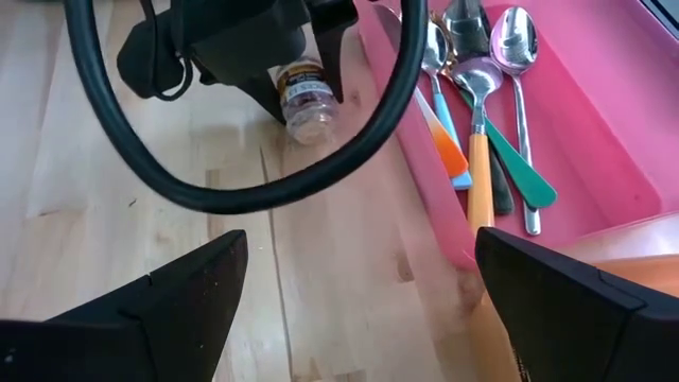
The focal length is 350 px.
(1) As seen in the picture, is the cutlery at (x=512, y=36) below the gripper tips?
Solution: no
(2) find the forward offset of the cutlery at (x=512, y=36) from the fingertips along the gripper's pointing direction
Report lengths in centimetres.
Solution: 22.0
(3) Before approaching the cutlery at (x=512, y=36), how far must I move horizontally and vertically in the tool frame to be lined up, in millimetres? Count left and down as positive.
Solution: (-137, -74)
